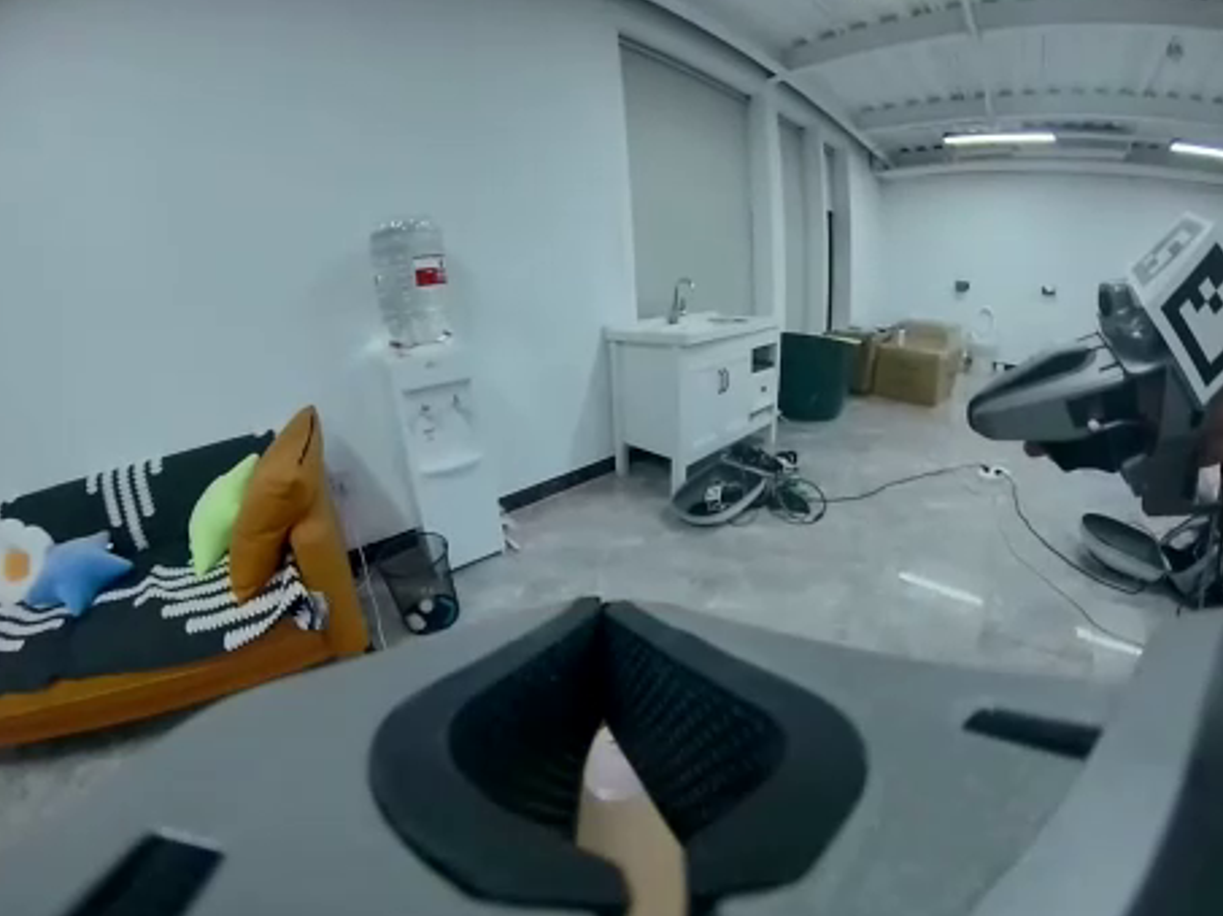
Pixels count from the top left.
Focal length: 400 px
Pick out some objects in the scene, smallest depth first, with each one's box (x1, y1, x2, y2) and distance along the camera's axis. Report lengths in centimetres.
1. orange pillow: [229, 405, 321, 603]; 77.6 cm
2. black trash bin: [375, 532, 459, 635]; 120.5 cm
3. clear water jug: [370, 216, 451, 346]; 125.7 cm
4. white water dispenser: [386, 340, 505, 567]; 145.5 cm
5. dark green bin: [778, 332, 859, 422]; 276.7 cm
6. cardboard box: [872, 322, 964, 408]; 315.0 cm
7. cardboard box: [829, 327, 883, 395]; 347.1 cm

